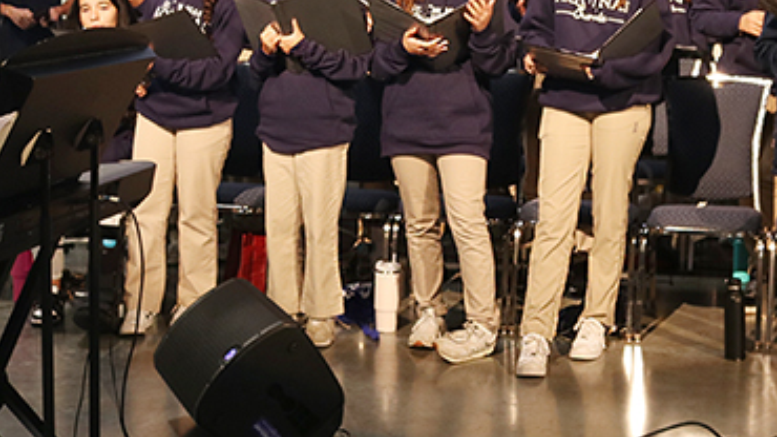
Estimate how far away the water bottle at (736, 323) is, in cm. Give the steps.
Endpoints: (734, 278), (735, 360)
Physical size ≈ 28.0 cm
Size in pixels = √((735 - 734)² + (360 - 278)²) = 82 px
Focal length ≈ 1360 px
Depth = focal length · physical size / size in pixels = 1360 · 28.0 / 82 = 464.4 cm
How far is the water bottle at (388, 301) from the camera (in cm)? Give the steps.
Endpoints: (387, 260), (385, 334)
Physical size ≈ 26.9 cm
Size in pixels = √((387 - 385)² + (334 - 260)²) = 74 px
Depth = focal length · physical size / size in pixels = 1360 · 26.9 / 74 = 494.4 cm
